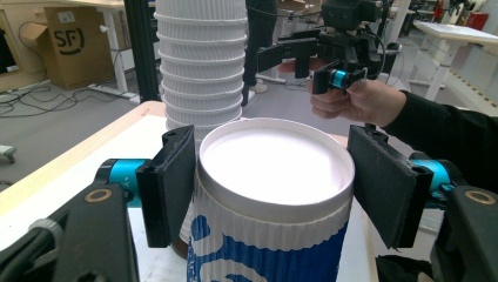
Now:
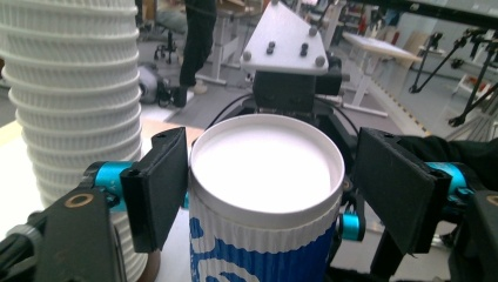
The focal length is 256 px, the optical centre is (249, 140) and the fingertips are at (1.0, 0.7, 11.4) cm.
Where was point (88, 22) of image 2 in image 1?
[221, 31]
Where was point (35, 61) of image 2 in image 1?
[182, 59]
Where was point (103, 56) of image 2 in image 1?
[227, 55]
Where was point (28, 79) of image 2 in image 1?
[176, 71]
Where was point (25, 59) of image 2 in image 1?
[176, 58]
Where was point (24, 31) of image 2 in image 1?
[179, 39]
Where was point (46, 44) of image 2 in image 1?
[190, 47]
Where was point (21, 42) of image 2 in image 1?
[176, 47]
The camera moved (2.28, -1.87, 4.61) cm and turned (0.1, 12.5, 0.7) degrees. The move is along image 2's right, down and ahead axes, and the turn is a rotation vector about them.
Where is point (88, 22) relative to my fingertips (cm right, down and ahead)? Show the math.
In image 1: (221, 31)
Lens distortion: small
With the camera's turn undone = (221, 31) rotated by (-0.1, -12.5, -0.7) degrees = (161, 27)
Parallax in x = 161 - 88 = 73 px
Pixels from centre = 161 - 249 = -88 px
Depth = (focal length * move right - pixels from centre * move ahead) / parallax = (256 * 2.28 - (-88) * 4.61) / 73 = (583.68 - (-405.68)) / 73 = 989.36 / 73 = 13.6 cm
Right of the camera = (x - centre x) * depth / focal length = (88 - 249) * 13.6 / 256 = -8.6 cm
Down from the camera = (y - centre y) * depth / focal length = (22 - 140) * 13.6 / 256 = -6.3 cm
Offset = (right, down, depth) - fingertips = (-8.6, -6.3, 13.6) - (1.0, 0.7, 11.4) = (-9.6, -7.0, 2.2) cm
Between the fingers? no
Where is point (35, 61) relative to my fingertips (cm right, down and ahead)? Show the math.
In image 1: (182, 59)
Lens distortion: small
With the camera's turn undone = (182, 59) rotated by (-0.1, -12.5, -0.7) degrees = (117, 54)
Parallax in x = 117 - 35 = 82 px
Pixels from centre = 117 - 249 = -132 px
Depth = (focal length * move right - pixels from centre * move ahead) / parallax = (256 * 2.28 - (-132) * 4.61) / 82 = (583.68 - (-608.52)) / 82 = 1192.2 / 82 = 14.5 cm
Right of the camera = (x - centre x) * depth / focal length = (35 - 249) * 14.5 / 256 = -12.1 cm
Down from the camera = (y - centre y) * depth / focal length = (61 - 140) * 14.5 / 256 = -4.5 cm
Offset = (right, down, depth) - fingertips = (-12.1, -4.5, 14.5) - (1.0, 0.7, 11.4) = (-13.1, -5.2, 3.1) cm
Between the fingers? no
